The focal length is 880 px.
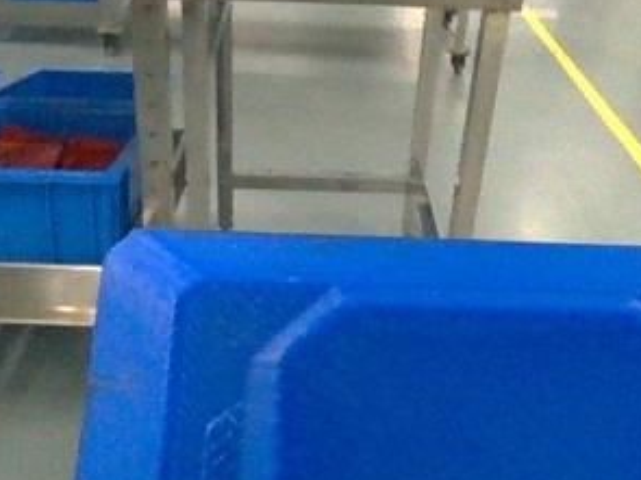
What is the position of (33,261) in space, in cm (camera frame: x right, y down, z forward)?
(-46.1, 3.6, 140.1)

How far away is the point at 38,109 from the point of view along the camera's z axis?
5.806ft

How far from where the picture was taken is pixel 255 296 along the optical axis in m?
0.064

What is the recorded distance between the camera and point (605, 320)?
0.065 metres

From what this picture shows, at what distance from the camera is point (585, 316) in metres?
0.064

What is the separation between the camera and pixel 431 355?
0.062 m

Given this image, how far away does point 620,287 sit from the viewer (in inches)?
2.63

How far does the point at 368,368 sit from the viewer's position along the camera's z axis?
61mm

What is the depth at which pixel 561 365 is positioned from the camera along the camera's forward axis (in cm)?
6.4

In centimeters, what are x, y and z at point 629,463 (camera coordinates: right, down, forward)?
(2.2, 1.6, 6.4)

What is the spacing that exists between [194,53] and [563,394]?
1.397 metres

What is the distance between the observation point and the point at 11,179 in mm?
1337

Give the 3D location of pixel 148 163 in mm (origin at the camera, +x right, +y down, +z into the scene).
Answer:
(-279, -122, 1427)
